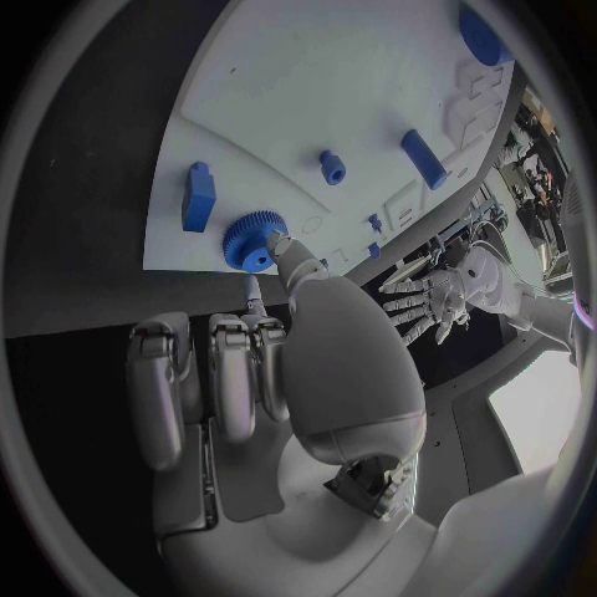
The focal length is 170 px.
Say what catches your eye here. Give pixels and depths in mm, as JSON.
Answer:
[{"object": "blue block", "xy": [198, 198], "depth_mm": 63}]

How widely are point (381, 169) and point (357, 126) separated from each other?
0.053 meters

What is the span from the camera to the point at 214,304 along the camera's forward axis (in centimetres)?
23.2

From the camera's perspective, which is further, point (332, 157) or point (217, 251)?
point (217, 251)

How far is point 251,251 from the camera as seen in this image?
0.412ft

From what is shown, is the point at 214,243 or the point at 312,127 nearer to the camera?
the point at 312,127

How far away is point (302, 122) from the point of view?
0.206ft

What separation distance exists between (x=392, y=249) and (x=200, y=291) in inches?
17.92

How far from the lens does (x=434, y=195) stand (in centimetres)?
20.0

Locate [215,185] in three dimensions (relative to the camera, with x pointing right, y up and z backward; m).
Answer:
(-0.047, 0.054, -0.086)

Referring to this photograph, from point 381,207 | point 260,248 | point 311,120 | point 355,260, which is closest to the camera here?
point 311,120

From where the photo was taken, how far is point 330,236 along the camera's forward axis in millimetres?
205

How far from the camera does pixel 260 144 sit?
0.214 feet

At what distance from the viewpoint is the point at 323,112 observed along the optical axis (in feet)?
0.200

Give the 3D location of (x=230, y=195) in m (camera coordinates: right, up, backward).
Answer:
(-0.042, 0.054, -0.098)

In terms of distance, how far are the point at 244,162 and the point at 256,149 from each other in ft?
0.066

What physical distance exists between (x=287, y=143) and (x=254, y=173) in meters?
0.030

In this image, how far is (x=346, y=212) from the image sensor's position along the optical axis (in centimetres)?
15.3
